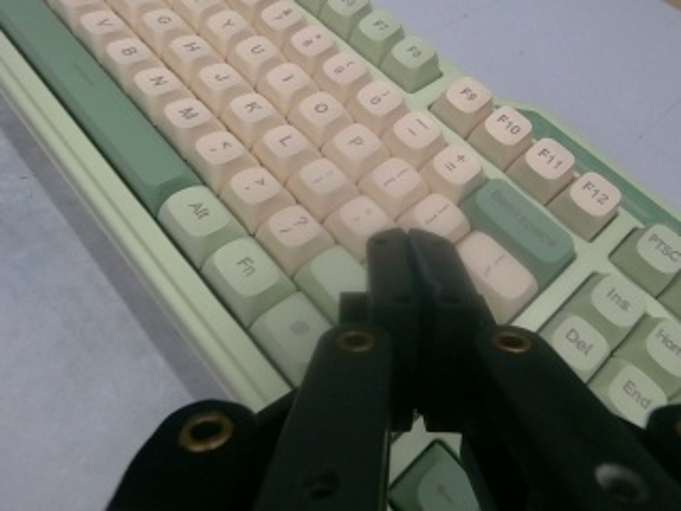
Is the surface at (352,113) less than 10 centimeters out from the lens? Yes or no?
No.

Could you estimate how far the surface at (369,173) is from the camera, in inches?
Around 6.0 inches.

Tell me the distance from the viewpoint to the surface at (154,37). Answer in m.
About 0.176 meters from the camera.

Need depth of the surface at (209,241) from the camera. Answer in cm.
I'd say 13.4 centimeters.

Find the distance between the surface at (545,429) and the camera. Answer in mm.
Close to 54 millimeters.

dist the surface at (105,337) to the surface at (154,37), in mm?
Straight line: 111 millimeters.

